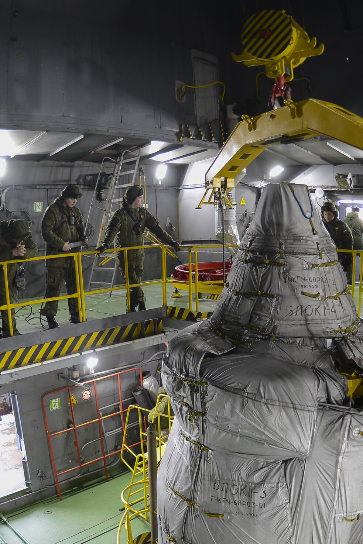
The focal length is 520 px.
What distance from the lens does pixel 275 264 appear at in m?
5.75

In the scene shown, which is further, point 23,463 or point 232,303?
point 23,463

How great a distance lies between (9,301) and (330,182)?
30.3 ft

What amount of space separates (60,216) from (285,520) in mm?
6139

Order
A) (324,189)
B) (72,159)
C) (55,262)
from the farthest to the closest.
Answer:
(324,189)
(72,159)
(55,262)

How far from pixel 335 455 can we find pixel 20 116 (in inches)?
286

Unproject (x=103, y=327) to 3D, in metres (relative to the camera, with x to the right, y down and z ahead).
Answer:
(-1.44, 1.05, 9.41)

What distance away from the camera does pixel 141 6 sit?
9889 mm

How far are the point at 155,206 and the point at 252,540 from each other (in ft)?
32.2

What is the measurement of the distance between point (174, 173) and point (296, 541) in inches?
406

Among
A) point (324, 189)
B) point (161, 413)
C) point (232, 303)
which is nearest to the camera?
point (232, 303)

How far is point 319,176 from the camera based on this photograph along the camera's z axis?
14.3 m

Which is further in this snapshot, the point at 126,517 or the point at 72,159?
the point at 72,159

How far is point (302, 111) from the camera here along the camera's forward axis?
6.57 m

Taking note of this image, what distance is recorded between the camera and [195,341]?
5806 millimetres

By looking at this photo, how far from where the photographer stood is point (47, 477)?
1075cm

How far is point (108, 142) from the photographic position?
10.7m

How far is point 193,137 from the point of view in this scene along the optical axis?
11.7 m

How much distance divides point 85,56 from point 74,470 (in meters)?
8.37

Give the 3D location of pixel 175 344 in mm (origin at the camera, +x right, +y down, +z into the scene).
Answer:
(-73, 852, 5948)

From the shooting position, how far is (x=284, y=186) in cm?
595

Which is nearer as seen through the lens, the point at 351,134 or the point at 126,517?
the point at 351,134

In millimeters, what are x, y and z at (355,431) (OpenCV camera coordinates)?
(1779, 1650, 5223)
